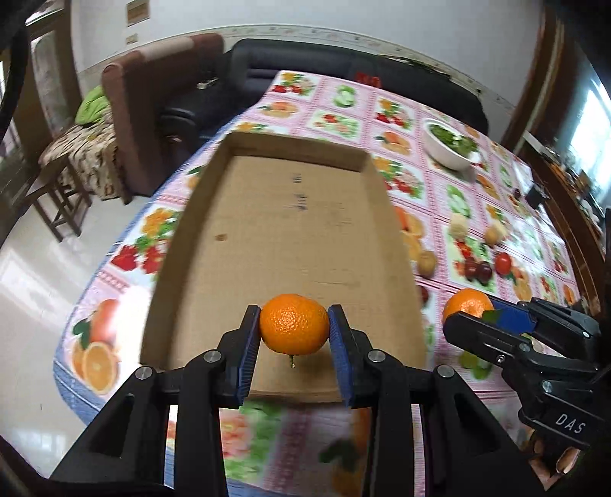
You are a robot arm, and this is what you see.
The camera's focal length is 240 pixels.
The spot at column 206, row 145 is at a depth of 33.9 centimeters.
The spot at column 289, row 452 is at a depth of 12.5 centimeters.
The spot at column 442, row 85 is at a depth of 101.0 centimeters.
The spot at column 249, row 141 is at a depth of 30.3 centimeters.
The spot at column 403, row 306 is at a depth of 19.0 centimeters.
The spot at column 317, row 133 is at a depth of 38.4 centimeters.
